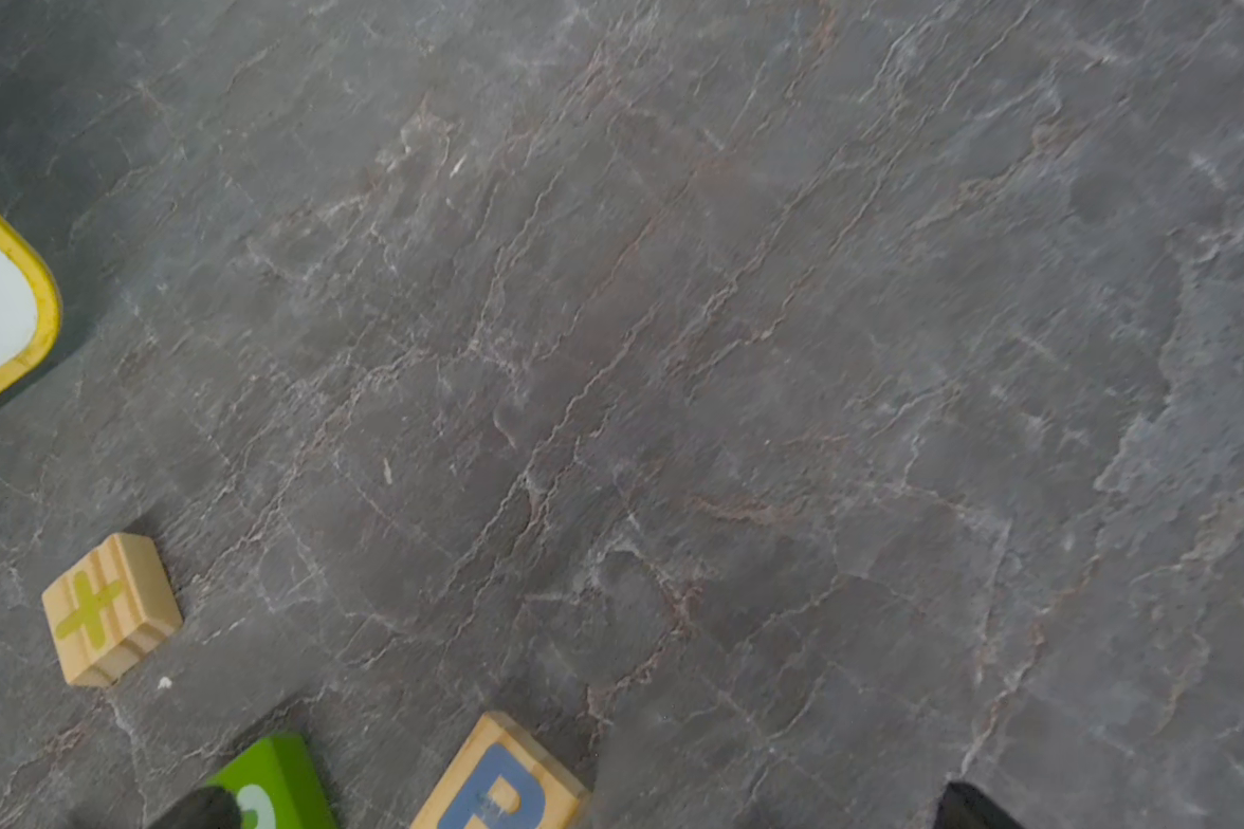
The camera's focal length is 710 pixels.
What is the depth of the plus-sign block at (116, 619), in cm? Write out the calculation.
Physical size ≈ 3.3 cm
Edge pixels: (73, 567), (145, 654)
Size in pixels = √((145 - 73)² + (654 - 567)²) = 113 px
Distance from the camera = focal length · physical size / size in pixels = 710 · 3.3 / 113 = 20.7 cm
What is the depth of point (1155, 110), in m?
0.189
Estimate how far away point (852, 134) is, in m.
0.209
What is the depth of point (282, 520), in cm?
21.5
